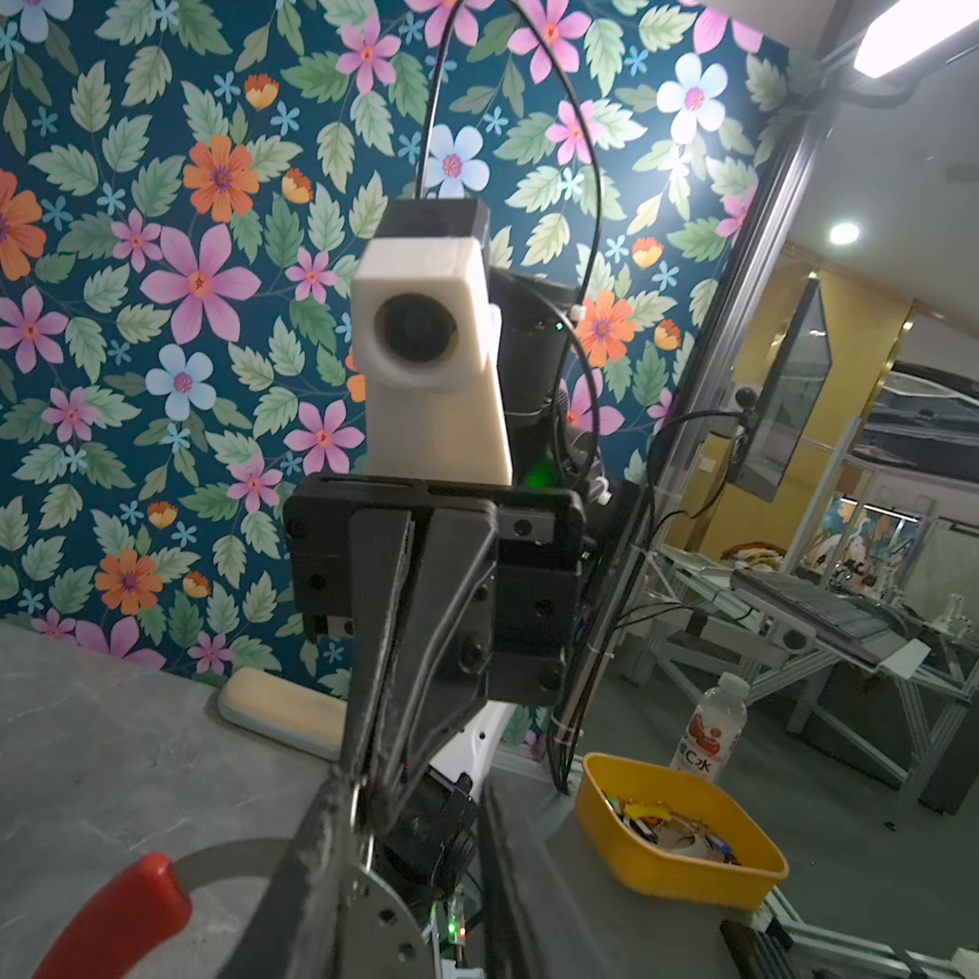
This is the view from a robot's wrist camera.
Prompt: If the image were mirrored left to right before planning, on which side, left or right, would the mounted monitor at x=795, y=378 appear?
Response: left

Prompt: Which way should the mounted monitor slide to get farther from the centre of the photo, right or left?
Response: right

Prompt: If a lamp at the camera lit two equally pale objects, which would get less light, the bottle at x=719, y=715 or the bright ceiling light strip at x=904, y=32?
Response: the bottle

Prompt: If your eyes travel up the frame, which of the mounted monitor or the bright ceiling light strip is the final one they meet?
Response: the bright ceiling light strip

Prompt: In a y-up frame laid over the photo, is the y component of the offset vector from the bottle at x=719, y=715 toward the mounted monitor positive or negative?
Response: positive

